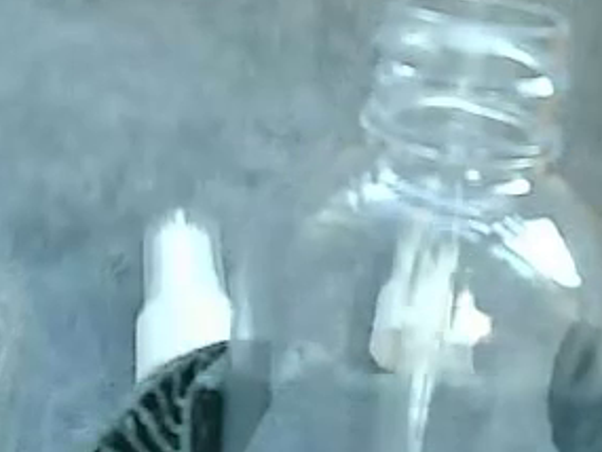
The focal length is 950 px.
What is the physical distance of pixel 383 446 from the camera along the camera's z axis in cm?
10.5

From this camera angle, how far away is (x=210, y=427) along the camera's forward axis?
11.2 cm

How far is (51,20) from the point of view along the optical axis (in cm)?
28.8

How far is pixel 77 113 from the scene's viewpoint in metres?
0.265

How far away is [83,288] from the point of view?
0.230 m

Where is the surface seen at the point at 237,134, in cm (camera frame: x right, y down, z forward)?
(-1.7, -2.5, 25.8)

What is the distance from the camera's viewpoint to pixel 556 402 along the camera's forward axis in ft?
0.349

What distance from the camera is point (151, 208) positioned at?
0.800ft

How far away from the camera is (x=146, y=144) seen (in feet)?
0.842

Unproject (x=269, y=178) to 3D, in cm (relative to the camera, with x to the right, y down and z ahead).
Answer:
(-0.8, -1.2, 24.8)

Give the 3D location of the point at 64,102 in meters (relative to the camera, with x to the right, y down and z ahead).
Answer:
(-0.065, -0.034, 0.267)

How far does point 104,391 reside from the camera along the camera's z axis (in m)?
0.213
